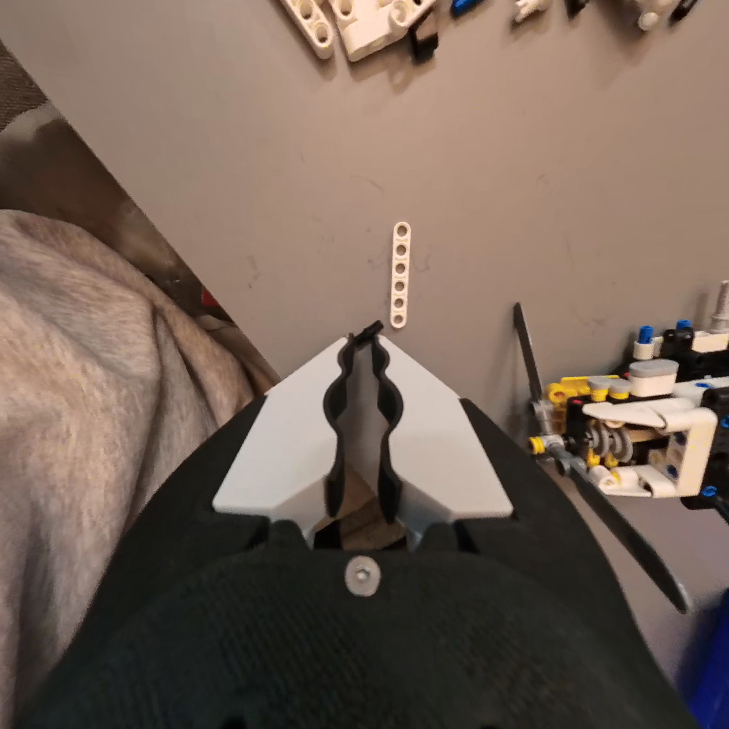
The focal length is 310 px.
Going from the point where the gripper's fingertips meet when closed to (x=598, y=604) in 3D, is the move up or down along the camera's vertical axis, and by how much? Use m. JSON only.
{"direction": "down", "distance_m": 0.054}

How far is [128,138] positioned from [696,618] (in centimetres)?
47.2

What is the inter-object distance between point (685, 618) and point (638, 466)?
0.744 feet

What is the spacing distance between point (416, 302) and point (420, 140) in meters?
0.067

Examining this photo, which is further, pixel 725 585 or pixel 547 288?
pixel 725 585

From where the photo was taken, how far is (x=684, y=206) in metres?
0.137

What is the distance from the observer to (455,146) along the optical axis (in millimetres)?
128

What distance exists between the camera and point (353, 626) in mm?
44

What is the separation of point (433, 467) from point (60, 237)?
0.864 ft

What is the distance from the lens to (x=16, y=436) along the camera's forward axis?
0.124 metres

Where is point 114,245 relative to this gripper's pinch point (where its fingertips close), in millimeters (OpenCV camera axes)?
(-180, -71, 67)

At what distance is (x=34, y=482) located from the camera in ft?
0.407

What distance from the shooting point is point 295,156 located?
0.129m

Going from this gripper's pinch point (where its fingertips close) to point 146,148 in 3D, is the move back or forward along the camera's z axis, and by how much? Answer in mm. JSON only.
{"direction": "back", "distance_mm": 26}

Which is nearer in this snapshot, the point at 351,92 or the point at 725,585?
the point at 351,92

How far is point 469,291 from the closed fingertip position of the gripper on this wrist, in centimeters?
5.6

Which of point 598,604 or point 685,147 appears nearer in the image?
point 598,604

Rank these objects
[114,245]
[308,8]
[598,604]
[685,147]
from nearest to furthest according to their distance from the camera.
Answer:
1. [598,604]
2. [308,8]
3. [685,147]
4. [114,245]

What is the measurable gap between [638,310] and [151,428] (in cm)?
26.3

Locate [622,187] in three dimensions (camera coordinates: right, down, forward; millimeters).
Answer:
(113, -78, 134)

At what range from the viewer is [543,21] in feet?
0.375

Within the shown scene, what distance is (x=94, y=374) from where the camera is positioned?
0.145m

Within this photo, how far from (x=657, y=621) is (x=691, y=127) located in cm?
33.4

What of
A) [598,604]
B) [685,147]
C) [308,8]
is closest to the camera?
[598,604]

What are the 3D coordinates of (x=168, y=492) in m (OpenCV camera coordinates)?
(-0.043, 0.028, 0.067)

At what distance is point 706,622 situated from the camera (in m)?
0.241

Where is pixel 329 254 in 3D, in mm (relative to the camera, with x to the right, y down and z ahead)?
(-16, -51, 143)
